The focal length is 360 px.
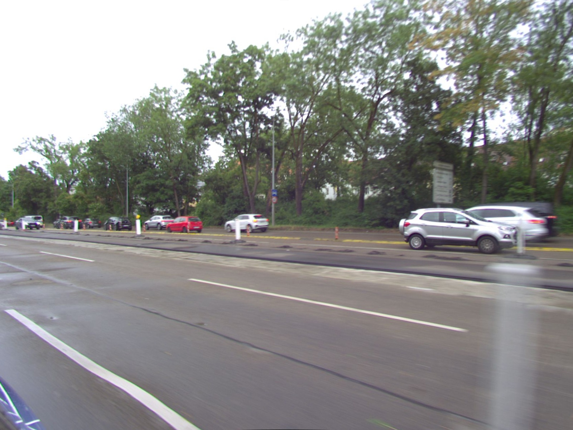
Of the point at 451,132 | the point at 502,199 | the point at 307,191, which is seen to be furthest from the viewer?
the point at 307,191

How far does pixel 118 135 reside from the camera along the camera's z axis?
45.9 meters

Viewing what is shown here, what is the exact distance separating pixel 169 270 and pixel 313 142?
2832 cm

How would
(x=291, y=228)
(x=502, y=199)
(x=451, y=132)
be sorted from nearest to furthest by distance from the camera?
(x=502, y=199) < (x=451, y=132) < (x=291, y=228)

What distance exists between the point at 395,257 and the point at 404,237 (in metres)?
3.13

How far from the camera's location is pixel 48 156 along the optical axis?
6833cm

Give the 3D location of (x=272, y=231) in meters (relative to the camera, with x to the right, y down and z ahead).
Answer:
(-1.16, 1.38, 30.12)

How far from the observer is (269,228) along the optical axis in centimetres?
2884

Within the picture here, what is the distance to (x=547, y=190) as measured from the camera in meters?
21.5

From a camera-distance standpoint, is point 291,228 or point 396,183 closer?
point 396,183

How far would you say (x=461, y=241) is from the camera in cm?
1387

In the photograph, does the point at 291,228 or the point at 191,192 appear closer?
the point at 291,228

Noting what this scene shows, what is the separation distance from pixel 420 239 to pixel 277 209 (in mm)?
22596

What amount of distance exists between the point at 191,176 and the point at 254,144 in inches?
566

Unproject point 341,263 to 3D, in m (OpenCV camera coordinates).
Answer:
(1.62, 1.39, 10.52)

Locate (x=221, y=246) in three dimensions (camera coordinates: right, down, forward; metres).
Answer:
(-2.96, 1.42, 16.43)

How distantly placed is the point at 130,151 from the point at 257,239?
109 ft

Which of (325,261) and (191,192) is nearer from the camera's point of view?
(325,261)

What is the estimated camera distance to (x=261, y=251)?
1422 centimetres

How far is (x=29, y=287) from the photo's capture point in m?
7.74

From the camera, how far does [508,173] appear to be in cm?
2309

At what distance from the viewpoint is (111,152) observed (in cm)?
4731

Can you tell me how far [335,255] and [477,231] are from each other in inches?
206
